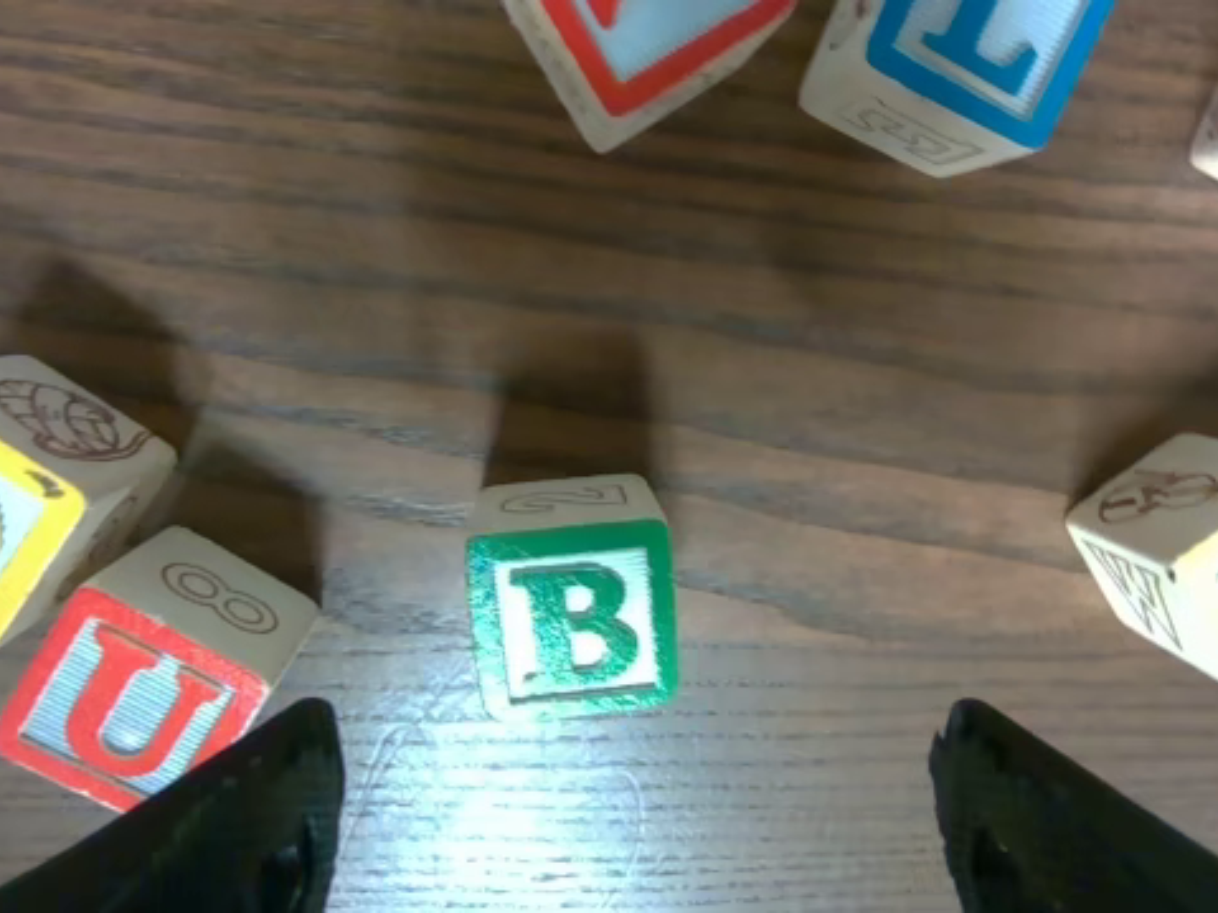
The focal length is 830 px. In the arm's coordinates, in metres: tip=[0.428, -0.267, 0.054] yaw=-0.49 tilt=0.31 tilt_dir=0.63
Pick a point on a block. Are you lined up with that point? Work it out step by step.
Block: at (1216, 536)
Where the gripper would land: (600, 651)
Gap right in the image ≈ 0.098 m
Gap up in the image ≈ 0.015 m
Image right, in the arm's axes = (cos(yaw), sin(yaw)) = (cos(-0.49), sin(-0.49)) = (0.882, -0.471)
Image up, in the arm's axes = (-sin(yaw), cos(yaw)) = (0.471, 0.882)
Move = gap right × image right + gap up × image up = 0.098 × (0.882, -0.471) + 0.015 × (0.471, 0.882) = (0.094, -0.033) m
Goal = tip + move = (0.428, -0.267) + (0.094, -0.033) = (0.522, -0.300) m
Distance to move = √(0.094² + (-0.033)²) = 0.100 m
Lined up (within 0.02 m)? 0.100 ≥ 0.02, so no
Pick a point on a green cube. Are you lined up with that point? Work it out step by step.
Green cube: at (572, 594)
Where the gripper would land: (600, 651)
Gap right in the image ≈ -0.005 m
Gap up in the image ≈ 0.009 m
Image right, in the arm's axes = (cos(yaw), sin(yaw)) = (cos(-0.49), sin(-0.49)) = (0.882, -0.471)
Image up, in the arm's axes = (-sin(yaw), cos(yaw)) = (0.471, 0.882)
Move = gap right × image right + gap up × image up = -0.005 × (0.882, -0.471) + 0.009 × (0.471, 0.882) = (0.000, 0.010) m
Goal = tip + move = (0.428, -0.267) + (0.000, 0.010) = (0.428, -0.257) m
Distance to move = √(0.000² + 0.010²) = 0.010 m
Lined up (within 0.02 m)? 0.010 < 0.02, so yes
